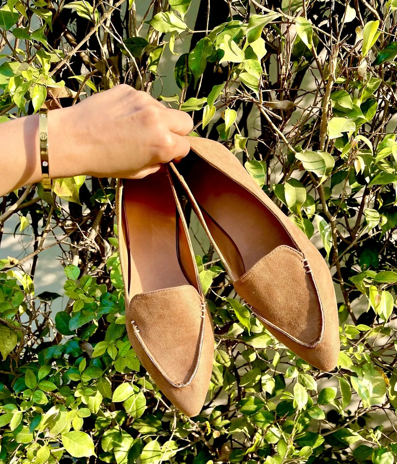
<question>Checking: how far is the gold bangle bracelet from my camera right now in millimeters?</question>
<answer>Approximately 417 mm.</answer>
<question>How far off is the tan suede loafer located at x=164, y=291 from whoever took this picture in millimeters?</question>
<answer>487 mm.</answer>
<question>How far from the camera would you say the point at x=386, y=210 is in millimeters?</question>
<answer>Roughly 636 mm from the viewpoint.</answer>
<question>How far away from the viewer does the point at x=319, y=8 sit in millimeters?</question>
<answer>679 mm or so.</answer>
